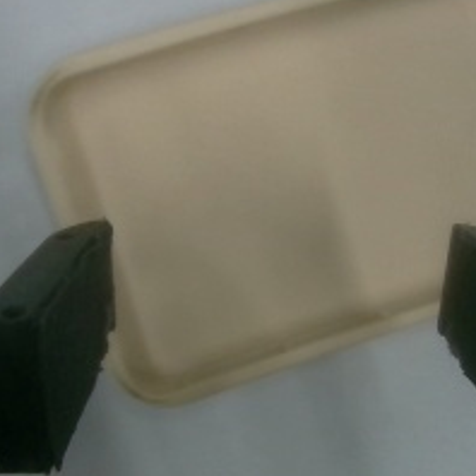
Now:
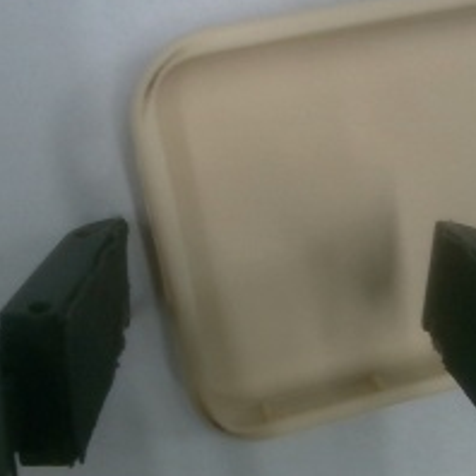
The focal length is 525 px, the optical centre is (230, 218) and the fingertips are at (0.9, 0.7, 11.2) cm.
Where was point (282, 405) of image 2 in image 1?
[196, 373]
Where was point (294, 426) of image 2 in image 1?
[206, 391]
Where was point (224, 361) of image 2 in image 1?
[140, 340]
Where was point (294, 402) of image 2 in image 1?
[207, 370]
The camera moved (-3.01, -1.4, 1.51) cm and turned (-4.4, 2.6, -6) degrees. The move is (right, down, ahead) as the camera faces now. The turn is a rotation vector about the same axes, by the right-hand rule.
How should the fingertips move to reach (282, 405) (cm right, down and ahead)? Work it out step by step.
Same point in image 1: (196, 373)
Lens distortion: small
Corrected for the turn = (196, 373) rotated by (4.4, -2.6, 6) degrees = (159, 325)
Disparity in x = 159 - 282 = -123 px
Pixels from centre = 159 - 230 = -71 px
Depth = (focal length · move right - pixels from centre · move ahead) / disparity = (525 · (-3.01) - (-71) · 1.51) / (-123) = (-1580.25 - (-107.21)) / (-123) = -1473.04 / (-123) = 12.0 cm
Right of the camera = (x - centre x) · depth / focal length = (282 - 230) · 12.0 / 525 = 1.2 cm
Down from the camera = (y - centre y) · depth / focal length = (405 - 218) · 12.0 / 525 = 4.3 cm
From the fingertips = (right, down, depth) - fingertips = (1.2, 4.3, 12.0) - (0.9, 0.7, 11.2) = (0.3, 3.6, 0.8) cm
If I closed now, would that point be between the fingertips? no
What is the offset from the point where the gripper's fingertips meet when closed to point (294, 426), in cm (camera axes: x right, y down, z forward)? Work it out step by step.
Same point in image 1: (206, 391)
Lens distortion: small
Corrected for the turn = (206, 391) rotated by (4.4, -2.6, 6) degrees = (167, 343)
Disparity in x = 167 - 294 = -127 px
Pixels from centre = 167 - 230 = -63 px
Depth = (focal length · move right - pixels from centre · move ahead) / disparity = (525 · (-3.01) - (-63) · 1.51) / (-127) = (-1580.25 - (-95.13)) / (-127) = -1485.12 / (-127) = 11.7 cm
Right of the camera = (x - centre x) · depth / focal length = (294 - 230) · 11.7 / 525 = 1.4 cm
Down from the camera = (y - centre y) · depth / focal length = (426 - 218) · 11.7 / 525 = 4.6 cm
From the fingertips = (right, down, depth) - fingertips = (1.4, 4.6, 11.7) - (0.9, 0.7, 11.2) = (0.5, 3.9, 0.5) cm
If I closed now, would that point be between the fingertips? no
